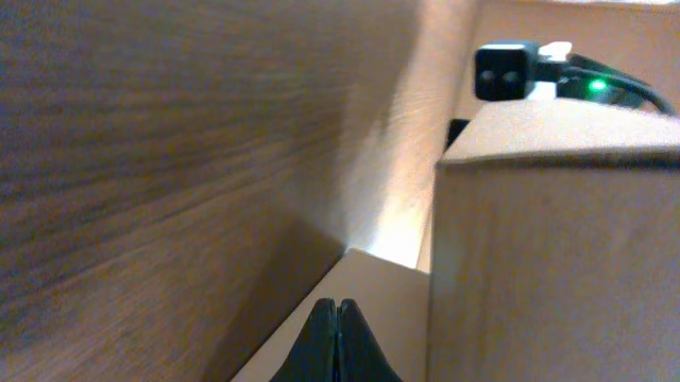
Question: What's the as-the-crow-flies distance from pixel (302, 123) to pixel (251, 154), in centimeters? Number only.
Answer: 4.0

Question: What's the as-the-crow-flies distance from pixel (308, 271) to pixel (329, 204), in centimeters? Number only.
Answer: 4.5

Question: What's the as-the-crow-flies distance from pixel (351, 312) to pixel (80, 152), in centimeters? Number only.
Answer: 7.2

